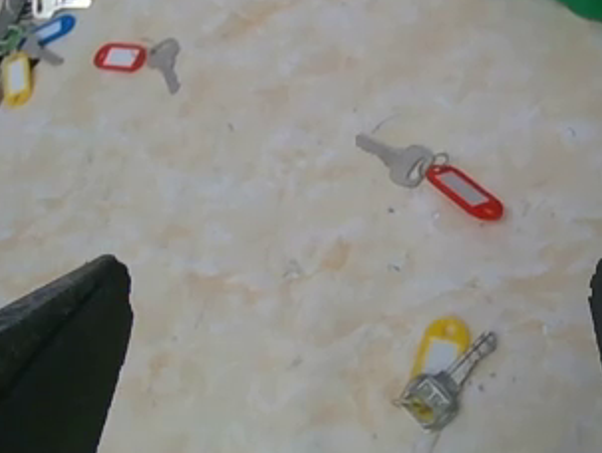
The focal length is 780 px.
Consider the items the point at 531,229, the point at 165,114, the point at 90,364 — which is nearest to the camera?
the point at 90,364

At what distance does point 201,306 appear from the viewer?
17.36 inches

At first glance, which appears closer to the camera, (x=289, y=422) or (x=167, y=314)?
(x=289, y=422)

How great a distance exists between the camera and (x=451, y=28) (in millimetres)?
458

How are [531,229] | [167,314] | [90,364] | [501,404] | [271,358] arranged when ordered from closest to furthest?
[90,364]
[501,404]
[531,229]
[271,358]
[167,314]

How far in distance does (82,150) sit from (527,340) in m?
0.33

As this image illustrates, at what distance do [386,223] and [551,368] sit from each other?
0.12m

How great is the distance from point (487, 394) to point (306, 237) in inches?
5.29

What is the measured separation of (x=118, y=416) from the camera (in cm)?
43.1

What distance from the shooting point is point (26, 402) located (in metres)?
0.11

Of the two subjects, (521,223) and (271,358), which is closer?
(521,223)

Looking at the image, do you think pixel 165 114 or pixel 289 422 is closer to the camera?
pixel 289 422

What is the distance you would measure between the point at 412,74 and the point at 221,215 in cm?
14.0

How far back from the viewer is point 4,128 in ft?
1.94

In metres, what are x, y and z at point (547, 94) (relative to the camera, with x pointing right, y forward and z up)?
(0.134, 0.408, 0.072)

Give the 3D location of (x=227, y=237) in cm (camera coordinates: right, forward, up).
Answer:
(-4.1, 45.5, -0.6)

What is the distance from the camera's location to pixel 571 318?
34.9 cm

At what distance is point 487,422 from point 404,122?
0.577 ft

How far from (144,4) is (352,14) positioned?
0.597 feet

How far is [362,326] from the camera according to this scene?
0.39 metres

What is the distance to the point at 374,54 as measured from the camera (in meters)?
0.47

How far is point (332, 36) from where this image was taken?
19.49 inches

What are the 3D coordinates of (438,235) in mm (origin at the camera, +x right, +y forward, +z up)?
(71, 398, -4)
